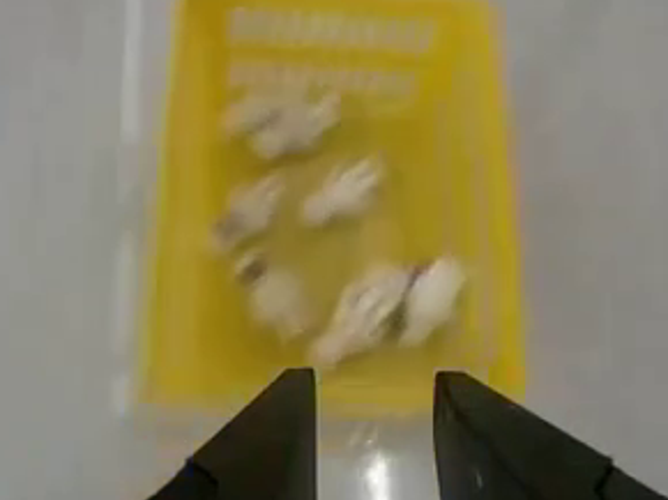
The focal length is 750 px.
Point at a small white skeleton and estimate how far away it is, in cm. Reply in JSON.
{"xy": [342, 199], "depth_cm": 28.0}
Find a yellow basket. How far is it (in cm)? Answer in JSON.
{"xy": [388, 44], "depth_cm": 28.1}
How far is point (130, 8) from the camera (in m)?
0.317
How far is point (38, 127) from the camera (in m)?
0.292
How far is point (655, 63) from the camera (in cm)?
33.5
